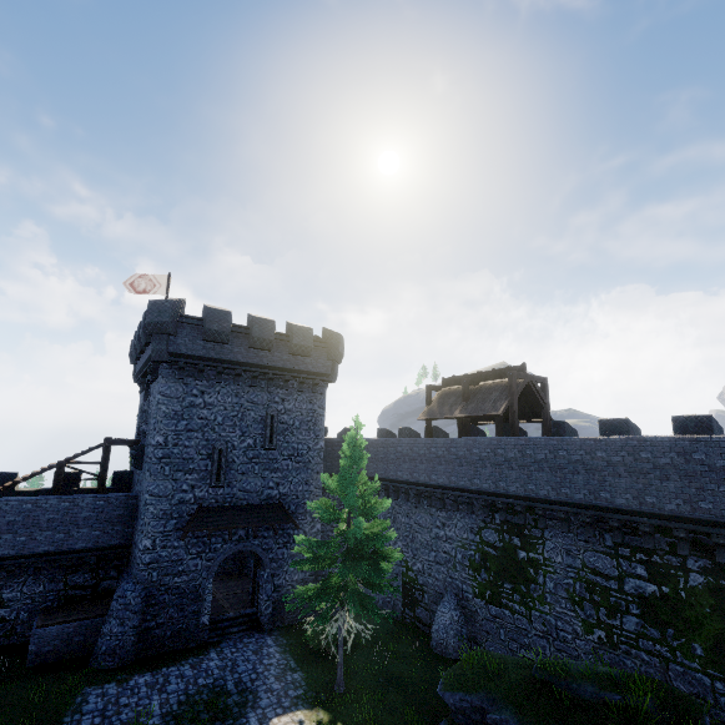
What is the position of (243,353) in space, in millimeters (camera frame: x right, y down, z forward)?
(-6815, -409, 22844)

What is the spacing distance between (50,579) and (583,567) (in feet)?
81.0

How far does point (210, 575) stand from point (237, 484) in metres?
4.62

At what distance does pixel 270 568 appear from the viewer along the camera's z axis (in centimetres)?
2212

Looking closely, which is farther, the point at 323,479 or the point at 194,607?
the point at 194,607

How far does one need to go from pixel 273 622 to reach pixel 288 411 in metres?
11.6

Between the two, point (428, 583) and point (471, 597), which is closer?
point (471, 597)

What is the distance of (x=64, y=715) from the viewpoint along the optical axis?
44.6 ft

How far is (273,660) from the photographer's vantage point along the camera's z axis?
58.1 ft

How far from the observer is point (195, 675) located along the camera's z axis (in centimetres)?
1641

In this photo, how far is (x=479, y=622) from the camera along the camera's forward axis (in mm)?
19090

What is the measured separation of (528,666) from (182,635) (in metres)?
15.6

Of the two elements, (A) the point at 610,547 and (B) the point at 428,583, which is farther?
(B) the point at 428,583

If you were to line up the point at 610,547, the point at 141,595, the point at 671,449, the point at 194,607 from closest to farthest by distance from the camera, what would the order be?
the point at 671,449
the point at 610,547
the point at 141,595
the point at 194,607

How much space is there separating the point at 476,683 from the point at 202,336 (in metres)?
19.2

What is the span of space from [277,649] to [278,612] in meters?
3.07

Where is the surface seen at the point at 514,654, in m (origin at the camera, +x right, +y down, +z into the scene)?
(6.69, 12.93, 17.42)

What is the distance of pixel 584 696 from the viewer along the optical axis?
11321 millimetres

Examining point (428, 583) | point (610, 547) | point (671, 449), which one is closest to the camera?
point (671, 449)

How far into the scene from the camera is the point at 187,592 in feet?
64.4

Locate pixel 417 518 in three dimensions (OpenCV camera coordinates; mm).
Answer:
(3238, 9347, 23551)

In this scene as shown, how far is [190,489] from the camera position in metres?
20.5

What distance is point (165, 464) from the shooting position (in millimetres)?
20087
